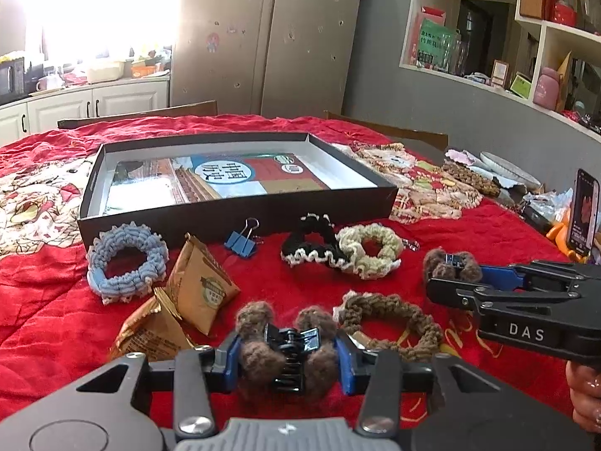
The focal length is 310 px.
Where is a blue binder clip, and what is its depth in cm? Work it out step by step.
Position in the image: (241, 245)
Opposite edges: (235, 254), (257, 220)
Apparent size = √((257 − 235)² + (254 − 220)²) = 40 px
True size ≈ 3.6 cm
Depth = focal length × true size / apparent size = 310 × 3.6 / 40 = 27.9 cm
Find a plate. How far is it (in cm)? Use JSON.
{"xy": [495, 163], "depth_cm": 69.3}
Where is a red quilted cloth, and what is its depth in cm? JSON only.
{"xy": [31, 325], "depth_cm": 15.8}
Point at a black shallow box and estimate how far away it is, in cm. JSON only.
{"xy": [211, 220], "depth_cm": 25.3}
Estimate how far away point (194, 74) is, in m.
1.222
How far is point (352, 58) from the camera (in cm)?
146.6
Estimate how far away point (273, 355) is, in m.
0.123
